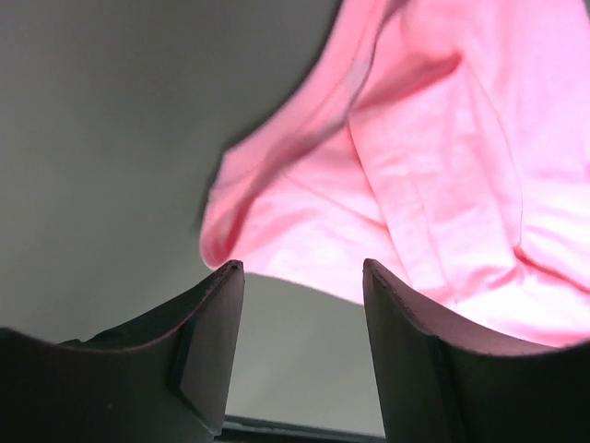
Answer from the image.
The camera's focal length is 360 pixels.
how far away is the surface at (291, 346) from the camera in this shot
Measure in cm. 29.2
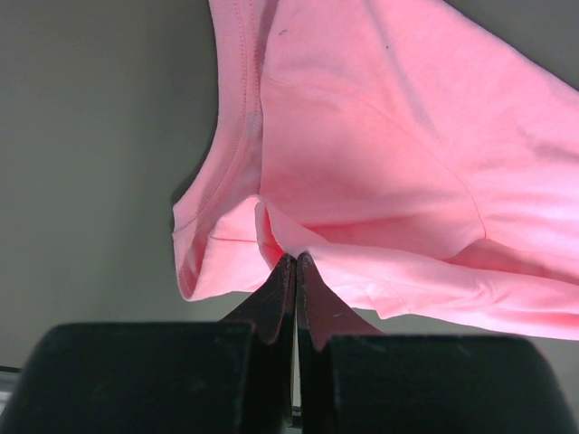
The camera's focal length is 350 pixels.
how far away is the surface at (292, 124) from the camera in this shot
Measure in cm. 20.7
